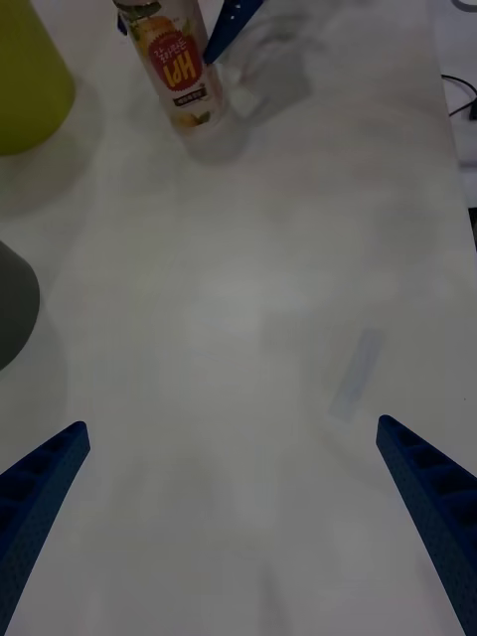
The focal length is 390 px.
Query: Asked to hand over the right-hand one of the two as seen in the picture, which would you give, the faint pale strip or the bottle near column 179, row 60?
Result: the faint pale strip
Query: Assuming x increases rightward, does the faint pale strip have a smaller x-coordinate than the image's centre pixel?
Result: no
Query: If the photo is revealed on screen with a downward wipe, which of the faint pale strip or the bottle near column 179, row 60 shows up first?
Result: the bottle
